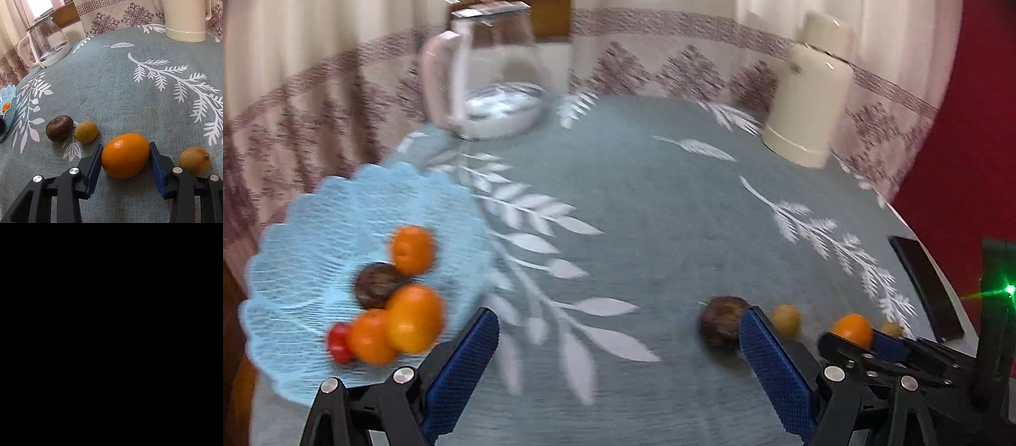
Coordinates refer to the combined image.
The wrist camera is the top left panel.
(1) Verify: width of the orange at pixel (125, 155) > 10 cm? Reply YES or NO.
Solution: NO
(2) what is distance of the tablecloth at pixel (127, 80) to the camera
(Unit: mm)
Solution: ~206 mm
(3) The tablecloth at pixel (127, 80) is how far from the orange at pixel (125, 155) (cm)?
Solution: ~14.1 cm
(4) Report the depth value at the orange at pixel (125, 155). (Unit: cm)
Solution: ~9.6 cm
